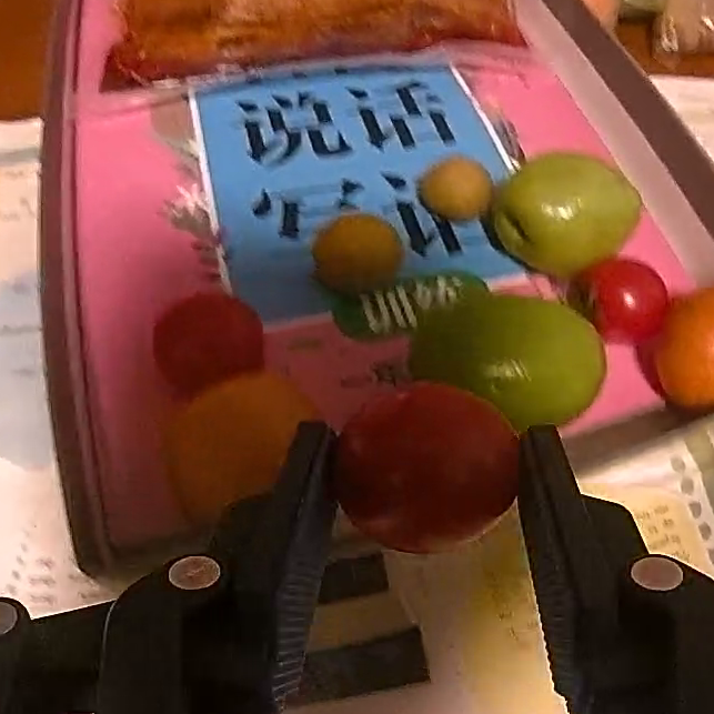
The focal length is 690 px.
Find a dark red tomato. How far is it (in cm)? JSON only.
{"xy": [425, 455], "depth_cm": 10.6}
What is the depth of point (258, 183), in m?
0.23
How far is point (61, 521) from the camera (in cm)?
16.2
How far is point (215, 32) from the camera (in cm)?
24.7
